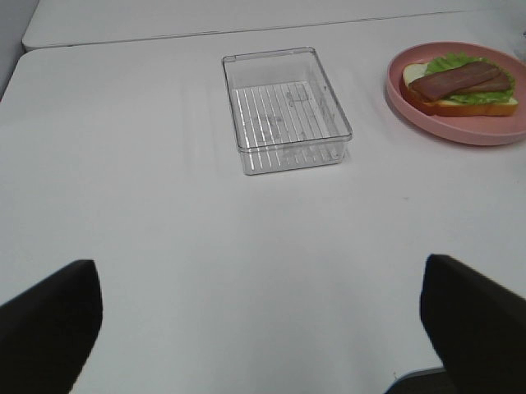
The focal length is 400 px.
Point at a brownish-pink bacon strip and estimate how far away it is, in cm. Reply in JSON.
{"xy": [437, 85], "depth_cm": 53.6}
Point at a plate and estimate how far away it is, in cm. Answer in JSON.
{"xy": [473, 130], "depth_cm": 52.5}
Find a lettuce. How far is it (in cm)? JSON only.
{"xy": [452, 61], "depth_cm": 58.8}
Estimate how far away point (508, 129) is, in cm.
52.5
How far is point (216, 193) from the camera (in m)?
0.469
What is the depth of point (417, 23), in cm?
71.5
